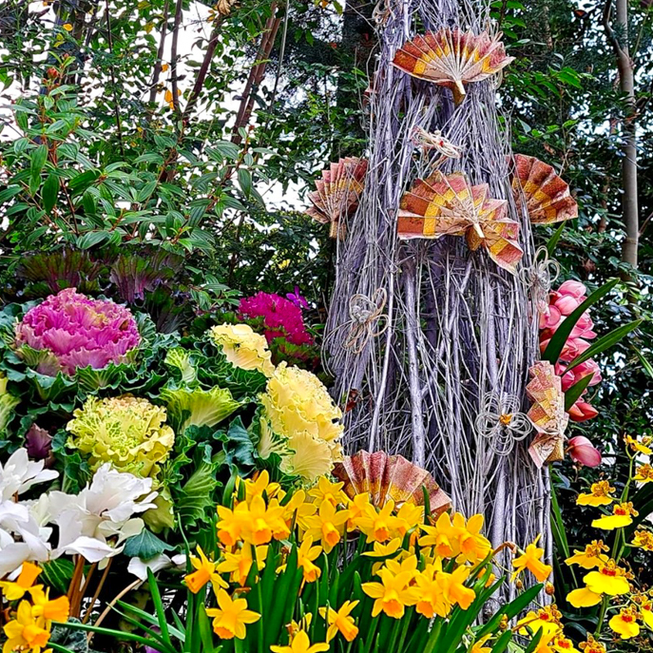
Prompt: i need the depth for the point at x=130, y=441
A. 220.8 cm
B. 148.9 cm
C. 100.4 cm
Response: C

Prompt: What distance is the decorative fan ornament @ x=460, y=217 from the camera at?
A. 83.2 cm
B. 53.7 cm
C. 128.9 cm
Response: C

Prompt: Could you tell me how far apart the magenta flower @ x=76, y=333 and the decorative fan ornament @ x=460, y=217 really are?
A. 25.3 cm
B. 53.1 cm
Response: B

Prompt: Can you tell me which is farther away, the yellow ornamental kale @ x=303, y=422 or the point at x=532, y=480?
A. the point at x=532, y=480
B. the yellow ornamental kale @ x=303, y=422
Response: A

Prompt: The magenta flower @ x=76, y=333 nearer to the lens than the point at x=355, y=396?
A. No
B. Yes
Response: B

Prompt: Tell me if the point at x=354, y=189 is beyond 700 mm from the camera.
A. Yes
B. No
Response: A

